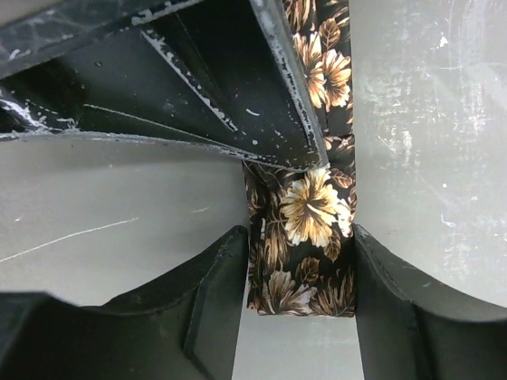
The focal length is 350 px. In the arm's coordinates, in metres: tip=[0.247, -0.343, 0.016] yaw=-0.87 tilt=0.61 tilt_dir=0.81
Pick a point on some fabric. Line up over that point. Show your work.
Fabric: pixel (301, 274)
Spot straight below the gripper: (296, 234)
Gap right in the image ≈ 0.004 m
Gap up in the image ≈ -0.005 m
Image right, in the arm's axes = (cos(yaw), sin(yaw)) = (cos(-0.87), sin(-0.87)) = (0.645, -0.764)
Image up, in the arm's axes = (-sin(yaw), cos(yaw)) = (0.764, 0.645)
Move = gap right * image right + gap up * image up = 0.004 * (0.645, -0.764) + (-0.005) * (0.764, 0.645) = (-0.001, -0.006) m
Target = tip + move = (0.247, -0.343) + (-0.001, -0.006) = (0.246, -0.349) m
Distance to move = sqrt((-0.001)^2 + (-0.006)^2) = 0.006 m
Lined up before the move (within 0.02 m)? 0.006 < 0.02, so yes
